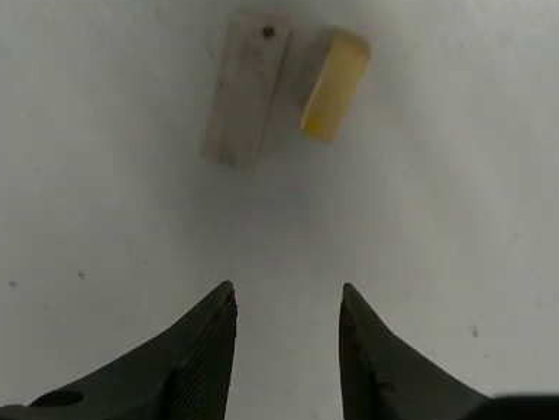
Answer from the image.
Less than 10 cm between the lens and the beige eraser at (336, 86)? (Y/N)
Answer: N
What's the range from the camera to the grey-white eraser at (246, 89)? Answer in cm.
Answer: 19.7 cm
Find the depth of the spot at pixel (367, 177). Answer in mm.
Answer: 219 mm
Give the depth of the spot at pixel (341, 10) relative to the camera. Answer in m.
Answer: 0.191 m
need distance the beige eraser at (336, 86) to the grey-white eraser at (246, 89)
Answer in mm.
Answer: 33 mm
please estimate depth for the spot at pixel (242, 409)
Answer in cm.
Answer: 28.9 cm
